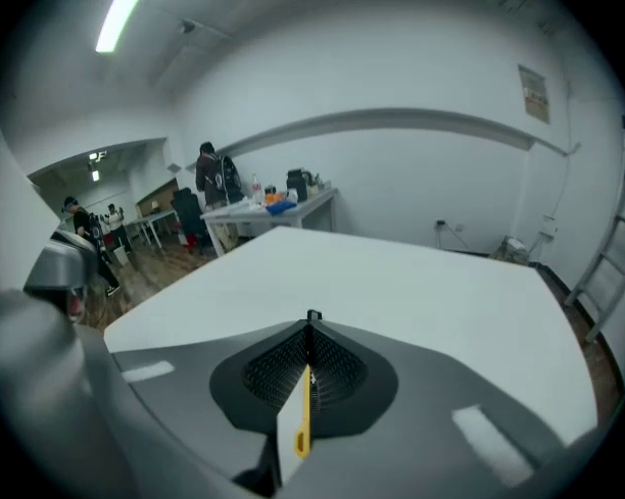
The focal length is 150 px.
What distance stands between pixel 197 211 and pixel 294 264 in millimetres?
3541

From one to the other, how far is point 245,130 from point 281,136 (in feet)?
1.795

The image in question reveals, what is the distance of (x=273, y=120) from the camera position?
1.454 meters

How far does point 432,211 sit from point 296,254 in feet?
5.400

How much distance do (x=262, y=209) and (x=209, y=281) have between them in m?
0.786

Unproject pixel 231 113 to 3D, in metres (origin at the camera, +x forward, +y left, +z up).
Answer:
(1.561, 1.122, 1.868)

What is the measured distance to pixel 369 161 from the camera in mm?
1376

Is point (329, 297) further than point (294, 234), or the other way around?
point (294, 234)

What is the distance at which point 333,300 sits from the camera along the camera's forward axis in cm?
24.1

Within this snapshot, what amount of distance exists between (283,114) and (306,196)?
3.906ft

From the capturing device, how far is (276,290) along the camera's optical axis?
0.278 m

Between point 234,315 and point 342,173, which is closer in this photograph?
point 234,315

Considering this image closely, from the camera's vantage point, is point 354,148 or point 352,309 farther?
point 354,148

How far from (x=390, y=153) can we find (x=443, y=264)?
1471 mm

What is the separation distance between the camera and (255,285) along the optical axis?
0.297 meters

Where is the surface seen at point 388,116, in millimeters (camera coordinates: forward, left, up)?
(1089, -714, 1249)

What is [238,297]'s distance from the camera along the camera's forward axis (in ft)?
0.885

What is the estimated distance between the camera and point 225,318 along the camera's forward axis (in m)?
0.227

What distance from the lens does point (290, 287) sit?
0.281 m

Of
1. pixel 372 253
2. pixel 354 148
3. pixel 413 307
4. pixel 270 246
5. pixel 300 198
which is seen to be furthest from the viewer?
pixel 354 148

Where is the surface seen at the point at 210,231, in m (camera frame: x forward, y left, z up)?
(1.364, 1.006, 0.181)

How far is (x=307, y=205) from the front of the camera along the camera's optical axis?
998 mm

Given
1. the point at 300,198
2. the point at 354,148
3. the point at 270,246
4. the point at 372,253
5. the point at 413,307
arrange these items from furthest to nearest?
the point at 354,148 → the point at 300,198 → the point at 270,246 → the point at 372,253 → the point at 413,307
